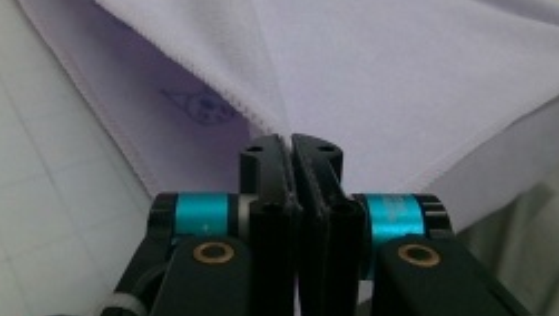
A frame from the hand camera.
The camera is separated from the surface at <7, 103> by 0.160 m.
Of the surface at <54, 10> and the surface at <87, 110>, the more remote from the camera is the surface at <54, 10>.
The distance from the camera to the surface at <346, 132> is 0.194 m.
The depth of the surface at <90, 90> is 0.176 m.
